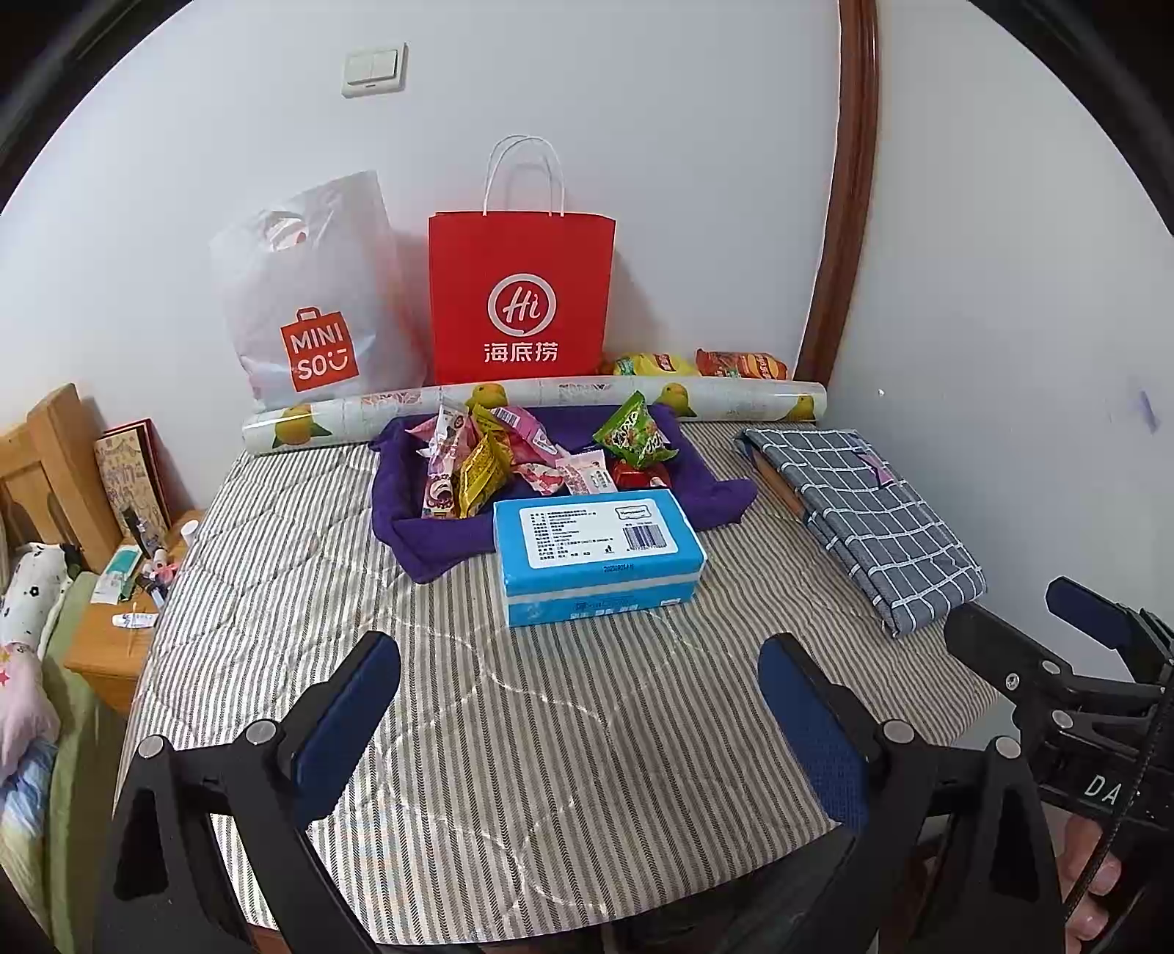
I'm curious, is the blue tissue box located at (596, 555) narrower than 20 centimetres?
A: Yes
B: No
A
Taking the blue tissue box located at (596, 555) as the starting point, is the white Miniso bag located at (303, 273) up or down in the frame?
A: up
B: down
A
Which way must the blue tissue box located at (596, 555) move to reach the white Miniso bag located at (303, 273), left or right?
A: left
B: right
A
